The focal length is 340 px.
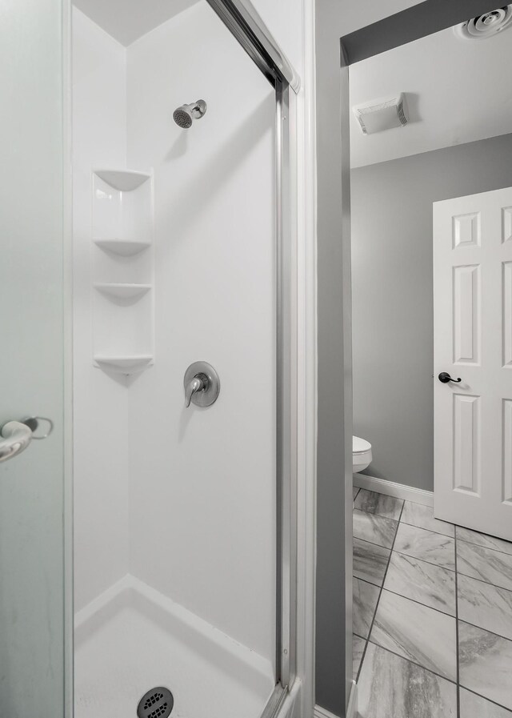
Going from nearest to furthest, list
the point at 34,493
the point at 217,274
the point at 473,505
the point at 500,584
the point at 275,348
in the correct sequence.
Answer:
the point at 34,493 → the point at 275,348 → the point at 217,274 → the point at 500,584 → the point at 473,505

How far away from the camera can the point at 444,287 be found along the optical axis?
2.11 m

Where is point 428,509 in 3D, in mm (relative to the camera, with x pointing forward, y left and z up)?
(2285, -1162, -1014)

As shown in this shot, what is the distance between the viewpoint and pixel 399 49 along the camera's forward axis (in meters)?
1.47

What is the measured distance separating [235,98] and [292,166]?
0.40 m

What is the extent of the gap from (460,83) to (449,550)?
2.40 metres

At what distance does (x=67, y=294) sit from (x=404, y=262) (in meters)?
2.41

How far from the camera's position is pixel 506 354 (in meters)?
1.95

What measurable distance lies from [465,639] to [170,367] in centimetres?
155

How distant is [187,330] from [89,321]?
42 centimetres

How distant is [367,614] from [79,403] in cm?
147

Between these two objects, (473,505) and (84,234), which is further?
(473,505)

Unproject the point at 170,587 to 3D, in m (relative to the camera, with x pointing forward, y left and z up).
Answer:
(1.37, 0.35, -0.92)

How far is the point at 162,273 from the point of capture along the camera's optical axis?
134 cm

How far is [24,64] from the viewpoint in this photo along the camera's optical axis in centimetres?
39

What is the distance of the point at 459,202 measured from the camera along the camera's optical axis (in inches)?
80.1

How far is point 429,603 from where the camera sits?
4.85ft

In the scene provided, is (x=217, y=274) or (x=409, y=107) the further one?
(x=409, y=107)

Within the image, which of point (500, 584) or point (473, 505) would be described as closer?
point (500, 584)

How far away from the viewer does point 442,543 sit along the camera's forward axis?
1911mm

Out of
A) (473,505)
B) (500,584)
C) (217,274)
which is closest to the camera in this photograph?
(217,274)

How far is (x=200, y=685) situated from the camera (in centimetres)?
113

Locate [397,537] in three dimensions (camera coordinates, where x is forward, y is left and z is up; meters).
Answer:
(1.97, -0.82, -1.04)
